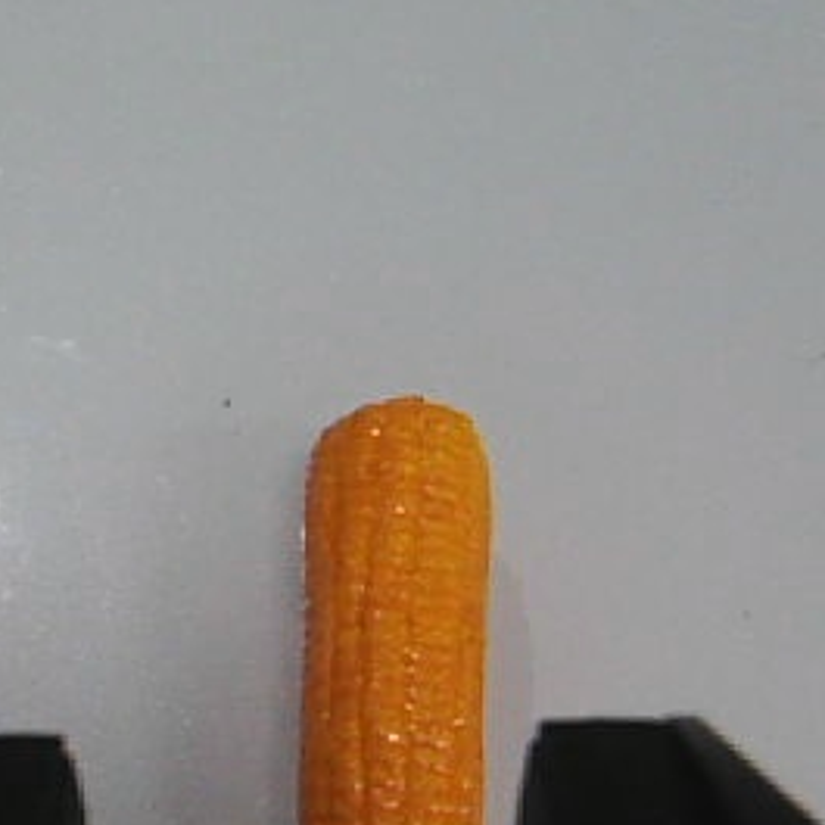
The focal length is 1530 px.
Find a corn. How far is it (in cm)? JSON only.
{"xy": [393, 664], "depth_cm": 32.1}
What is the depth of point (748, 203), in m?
0.44
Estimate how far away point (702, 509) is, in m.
0.39
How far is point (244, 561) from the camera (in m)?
0.38
